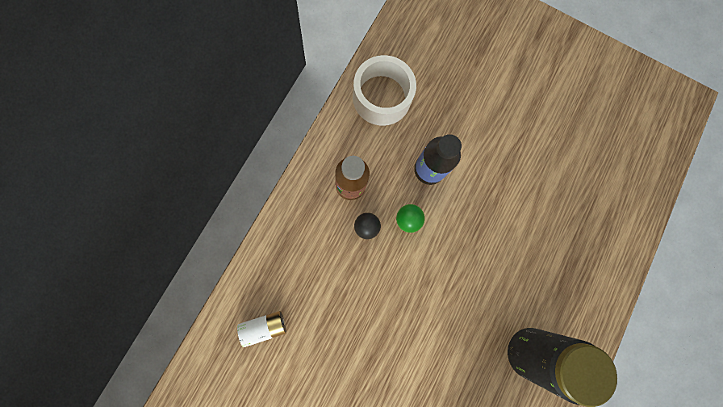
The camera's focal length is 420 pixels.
- Say the depth of the battery near <261, 329>. Round it. Tell me briefly.
- It's about 0.57m away.
- Distance from camera to point <360, 73>: does it exceed 0.5m?
- Yes.
- Where along the depth axis is the bottle near <438, 159>, counting from the camera? Round it. Tell me briefly.
- Its depth is about 0.56m.
- Guess how far the ball near <367, 225> is from the lens. Round it. Tell me briefly.
- About 0.60m.
- I'd like the distance from the camera to point <573, 383>. Round it. Tell me briefly.
- Estimated at 0.47m.
- I want the one farther from the camera, point <186, 245> or point <242, 330>. Tell me briefly.
- Point <186, 245>, it's more distant.
- What's the depth to point <424, 151>? Round it. Tell me briefly.
- Somewhere near 0.58m.
